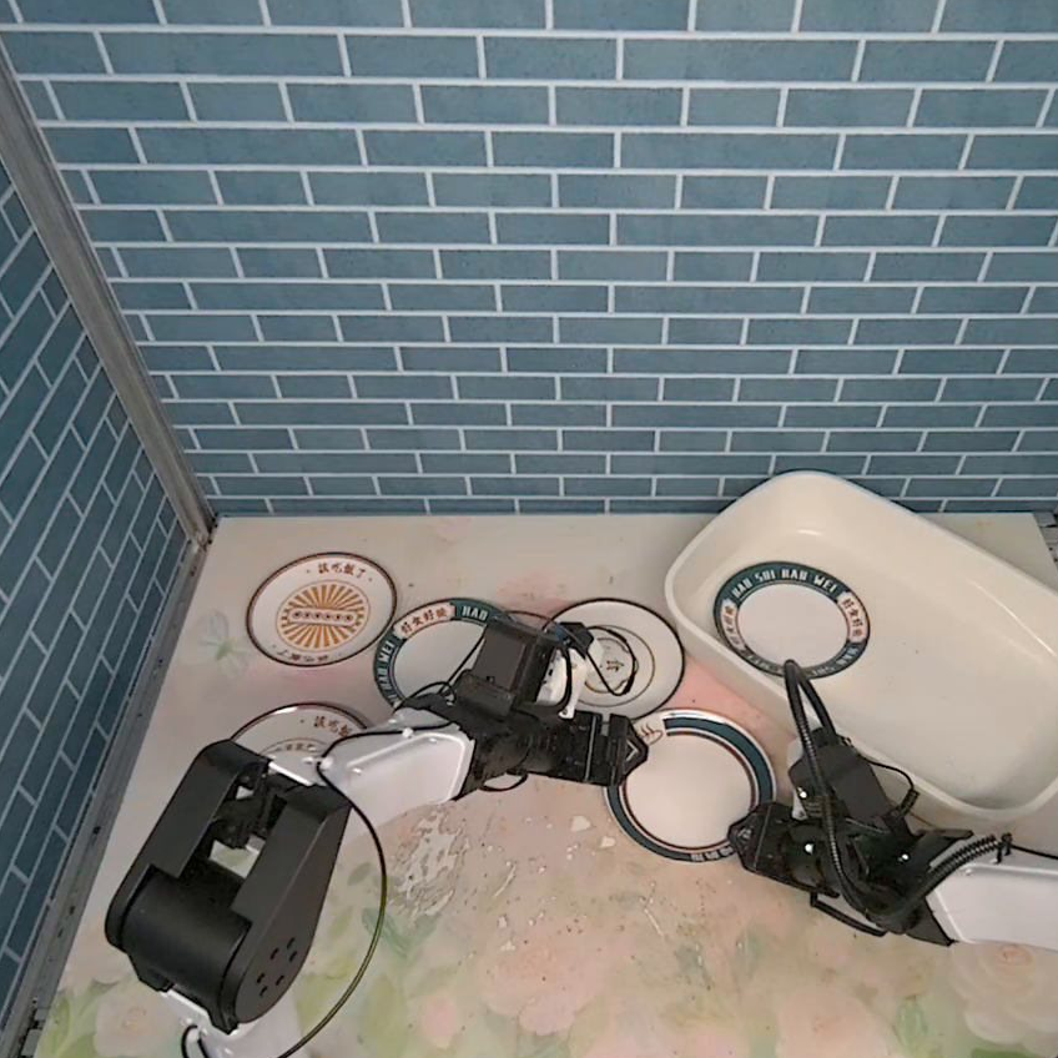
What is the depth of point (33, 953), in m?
0.912
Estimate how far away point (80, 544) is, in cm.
99.2
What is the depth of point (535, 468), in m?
1.214
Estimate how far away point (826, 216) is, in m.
0.948
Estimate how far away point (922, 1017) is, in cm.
83.7
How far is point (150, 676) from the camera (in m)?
1.132
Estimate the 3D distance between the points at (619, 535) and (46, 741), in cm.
69.4
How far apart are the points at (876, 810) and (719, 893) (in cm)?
24.2
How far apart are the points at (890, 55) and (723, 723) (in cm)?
67.4
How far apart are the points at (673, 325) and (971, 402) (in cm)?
39.4
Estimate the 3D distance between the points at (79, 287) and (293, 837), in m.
0.779
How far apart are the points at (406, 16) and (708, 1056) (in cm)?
95.4
